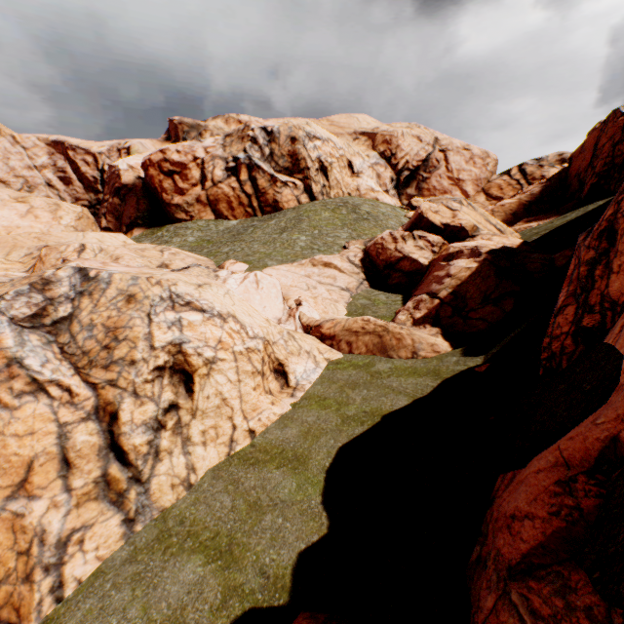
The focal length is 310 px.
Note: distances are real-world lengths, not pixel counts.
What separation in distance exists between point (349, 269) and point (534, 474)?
862 inches

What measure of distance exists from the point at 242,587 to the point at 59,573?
15.1ft

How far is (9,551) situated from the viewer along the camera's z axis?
24.7 feet

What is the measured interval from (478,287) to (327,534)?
14855 millimetres

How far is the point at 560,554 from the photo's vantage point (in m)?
4.35

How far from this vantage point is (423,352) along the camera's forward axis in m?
14.5

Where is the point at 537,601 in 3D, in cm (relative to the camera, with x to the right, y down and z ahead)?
(294, 377, 407)

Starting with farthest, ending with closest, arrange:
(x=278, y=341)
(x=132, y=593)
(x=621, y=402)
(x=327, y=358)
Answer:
(x=327, y=358), (x=278, y=341), (x=132, y=593), (x=621, y=402)

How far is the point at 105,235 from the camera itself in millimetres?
32125

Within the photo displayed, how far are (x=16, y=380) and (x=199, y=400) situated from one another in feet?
15.9

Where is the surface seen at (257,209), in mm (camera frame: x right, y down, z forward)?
(-8368, -15907, 48250)

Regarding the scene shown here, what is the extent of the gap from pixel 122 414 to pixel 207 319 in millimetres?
4037

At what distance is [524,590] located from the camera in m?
4.32

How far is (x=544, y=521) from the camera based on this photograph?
15.4 feet

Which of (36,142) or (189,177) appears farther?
(36,142)

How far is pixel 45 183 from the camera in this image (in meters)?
61.0

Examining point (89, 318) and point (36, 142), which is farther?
point (36, 142)

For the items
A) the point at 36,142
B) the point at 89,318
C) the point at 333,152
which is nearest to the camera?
the point at 89,318

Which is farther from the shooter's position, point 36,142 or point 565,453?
point 36,142

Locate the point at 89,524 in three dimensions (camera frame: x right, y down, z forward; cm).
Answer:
(-587, 559, 822)

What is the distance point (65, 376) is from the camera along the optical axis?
9031 millimetres

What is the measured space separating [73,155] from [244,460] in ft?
243

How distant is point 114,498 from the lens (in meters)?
8.67
